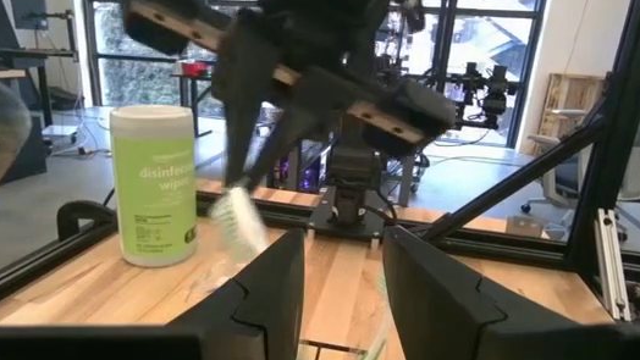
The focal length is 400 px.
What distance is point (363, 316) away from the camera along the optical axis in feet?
1.57

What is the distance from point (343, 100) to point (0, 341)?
6.96 inches

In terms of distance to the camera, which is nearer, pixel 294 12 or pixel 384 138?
pixel 294 12

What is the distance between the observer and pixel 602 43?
12.108 feet

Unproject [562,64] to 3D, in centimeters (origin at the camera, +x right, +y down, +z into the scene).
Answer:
(234.1, -112.1, 382.1)

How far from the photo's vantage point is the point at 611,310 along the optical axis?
517 mm

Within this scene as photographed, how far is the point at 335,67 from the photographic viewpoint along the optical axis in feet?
0.68

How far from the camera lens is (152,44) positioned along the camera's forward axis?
0.22 meters

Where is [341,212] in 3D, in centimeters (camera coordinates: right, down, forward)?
(3.6, 5.6, 67.3)

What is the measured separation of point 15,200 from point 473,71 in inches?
130.63

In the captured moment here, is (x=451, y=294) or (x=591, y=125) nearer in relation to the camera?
(x=451, y=294)

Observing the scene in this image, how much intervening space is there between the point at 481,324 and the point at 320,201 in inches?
27.10

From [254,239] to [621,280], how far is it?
569 mm

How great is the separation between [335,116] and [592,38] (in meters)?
4.52

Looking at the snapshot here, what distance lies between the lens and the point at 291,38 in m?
0.20

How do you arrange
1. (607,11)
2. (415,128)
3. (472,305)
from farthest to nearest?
(607,11)
(415,128)
(472,305)

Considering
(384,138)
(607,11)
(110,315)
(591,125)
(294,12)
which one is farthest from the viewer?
(607,11)

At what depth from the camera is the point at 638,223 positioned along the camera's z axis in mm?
2924

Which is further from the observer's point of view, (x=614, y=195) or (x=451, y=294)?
(x=614, y=195)

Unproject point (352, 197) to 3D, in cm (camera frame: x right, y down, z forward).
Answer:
(5.4, 2.8, 66.4)

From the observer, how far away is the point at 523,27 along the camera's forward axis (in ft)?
12.71

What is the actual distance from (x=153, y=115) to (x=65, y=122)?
4694mm

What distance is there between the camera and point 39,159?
10.945ft
